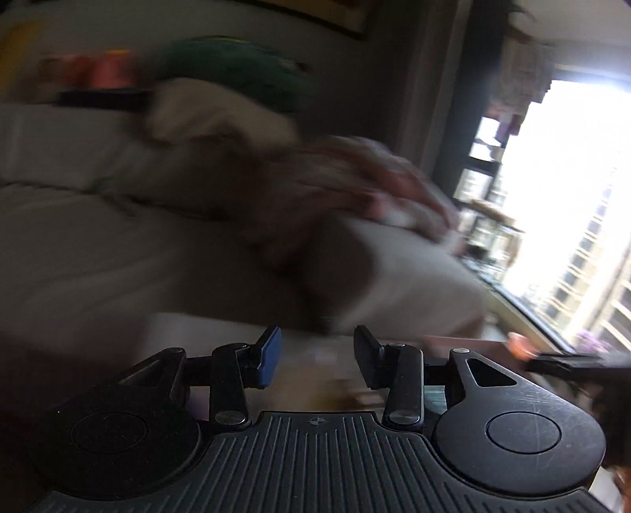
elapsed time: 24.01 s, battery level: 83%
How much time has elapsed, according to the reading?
The elapsed time is 24.01 s.

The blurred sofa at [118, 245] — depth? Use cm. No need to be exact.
53

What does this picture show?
It shows a black two-fingered gripper in front of a blurry sofa in a room with a bright window.

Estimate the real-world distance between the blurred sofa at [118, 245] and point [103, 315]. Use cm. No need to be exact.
22

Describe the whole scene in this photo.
A black gripper with two fingers is seen from above at the bottom of the view, in a dim, motion-blurred room. Behind it is a pale sofa with cushions and a crumpled pinkish cloth on it. On the right, a bright window looks out towards tall buildings.

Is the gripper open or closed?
It is open.

